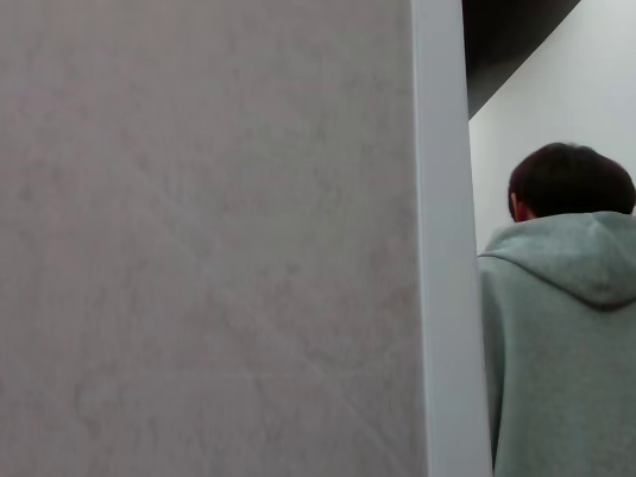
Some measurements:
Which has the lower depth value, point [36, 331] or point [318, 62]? point [36, 331]
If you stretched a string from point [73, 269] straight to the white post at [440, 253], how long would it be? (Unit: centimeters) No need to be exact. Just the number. 35
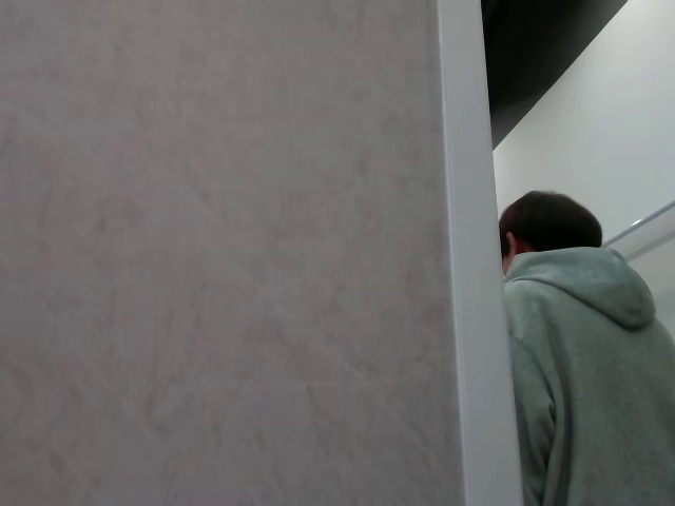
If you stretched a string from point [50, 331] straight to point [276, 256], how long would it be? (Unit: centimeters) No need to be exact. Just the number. 23
